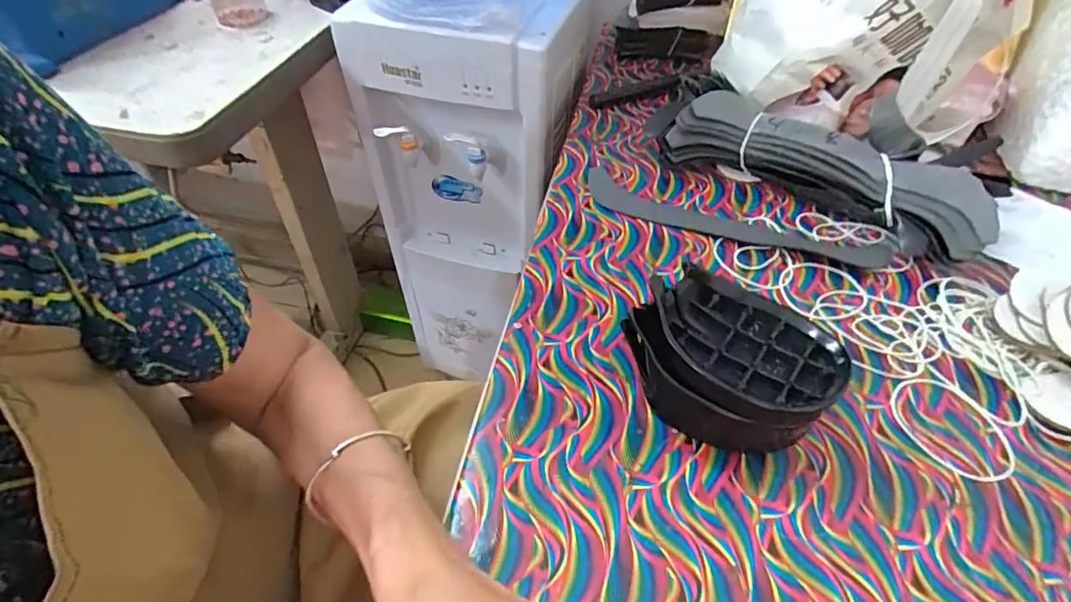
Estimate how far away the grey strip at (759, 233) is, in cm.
51.4
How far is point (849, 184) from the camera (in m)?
0.49
